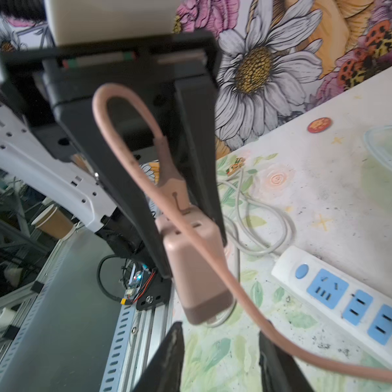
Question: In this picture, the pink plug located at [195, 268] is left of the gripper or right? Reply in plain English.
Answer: To bring the tool in line with the pink plug located at [195, 268], nudge it left.

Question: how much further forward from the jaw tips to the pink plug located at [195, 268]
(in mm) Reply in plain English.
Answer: The forward distance from the fingertips along the approach axis to the pink plug located at [195, 268] is 16 mm.

